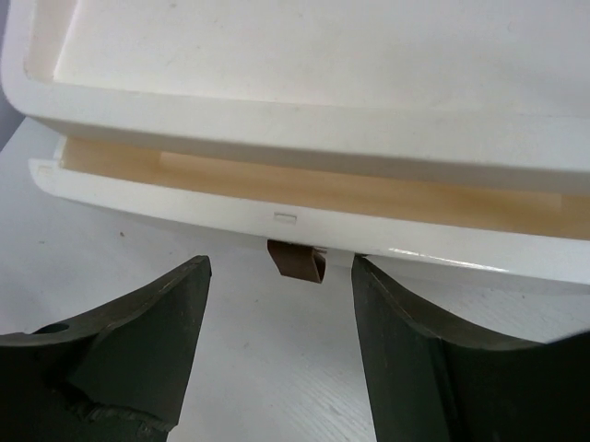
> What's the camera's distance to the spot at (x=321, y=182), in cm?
17.6 cm
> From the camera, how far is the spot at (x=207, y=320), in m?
0.373 m
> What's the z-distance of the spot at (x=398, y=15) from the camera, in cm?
12.6 cm
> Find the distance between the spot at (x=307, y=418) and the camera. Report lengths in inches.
13.0 in
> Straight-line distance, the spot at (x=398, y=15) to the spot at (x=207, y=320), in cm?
32.7 cm
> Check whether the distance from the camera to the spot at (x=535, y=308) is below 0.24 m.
no
